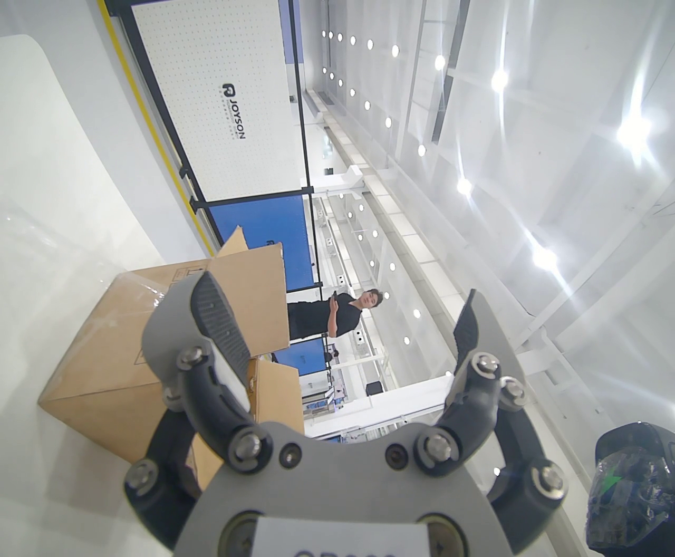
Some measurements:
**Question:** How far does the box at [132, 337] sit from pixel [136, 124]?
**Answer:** roughly 206.1 cm

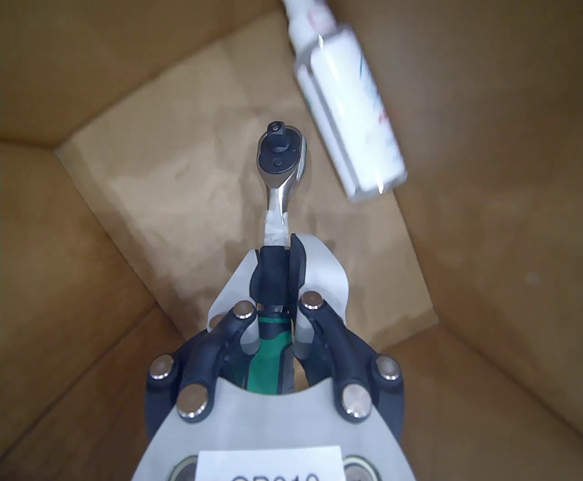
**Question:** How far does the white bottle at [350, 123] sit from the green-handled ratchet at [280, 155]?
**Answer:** roughly 5.0 cm

